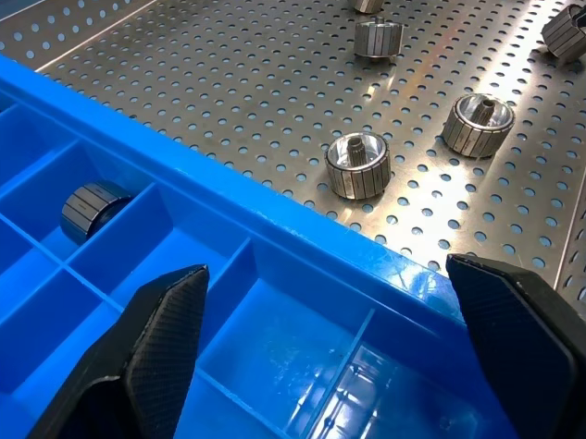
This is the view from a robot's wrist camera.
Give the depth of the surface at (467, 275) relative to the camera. That's 3.6 in.
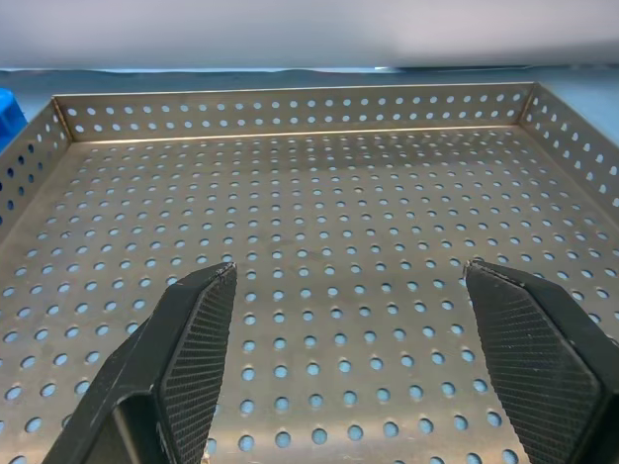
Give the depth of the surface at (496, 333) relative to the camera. That's 3.5 in.
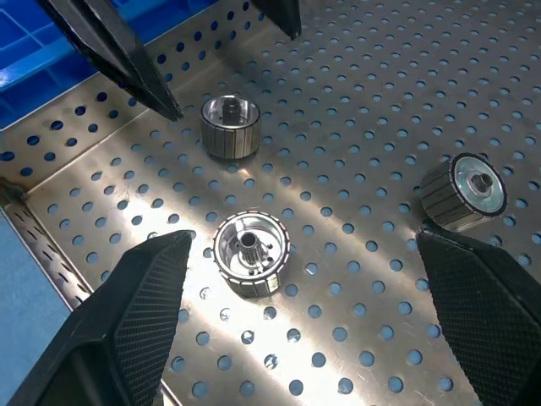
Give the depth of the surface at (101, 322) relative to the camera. That's 2.3 in.
